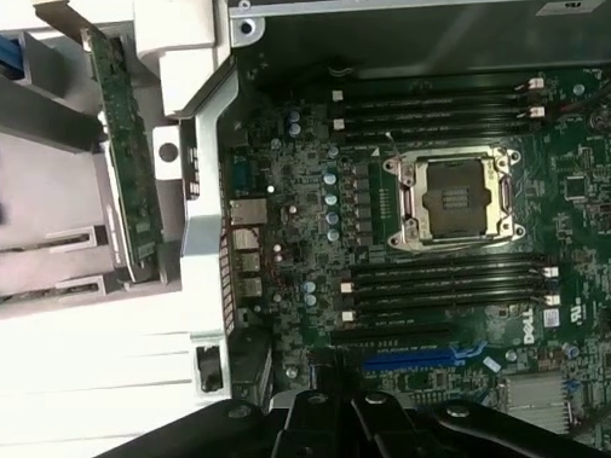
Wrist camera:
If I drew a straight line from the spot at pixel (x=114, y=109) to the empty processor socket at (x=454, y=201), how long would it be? 242 mm
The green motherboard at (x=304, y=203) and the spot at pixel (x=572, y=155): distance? 206 mm
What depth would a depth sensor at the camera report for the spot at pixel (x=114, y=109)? 298 mm
